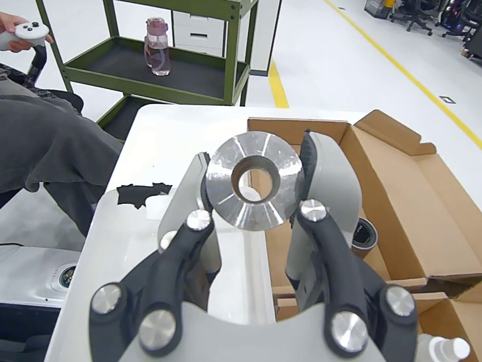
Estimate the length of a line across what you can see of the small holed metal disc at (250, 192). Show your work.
Actual size ≈ 4.1 cm
Opposite edges: (243, 229), (263, 132)
Size in the image = √((263 - 243)² + (229 - 132)²) = 99 px
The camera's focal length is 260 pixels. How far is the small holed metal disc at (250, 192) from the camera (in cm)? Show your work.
Depth = focal length × actual size / size in the image = 260 × 4.1 / 99 = 10.8 cm
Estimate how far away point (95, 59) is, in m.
1.08
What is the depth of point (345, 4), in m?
4.28
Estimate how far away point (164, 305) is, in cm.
6.3
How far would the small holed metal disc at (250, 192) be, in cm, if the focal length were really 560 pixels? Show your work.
Depth = focal length × actual size / size in the image = 560 × 4.1 / 99 = 23.2 cm
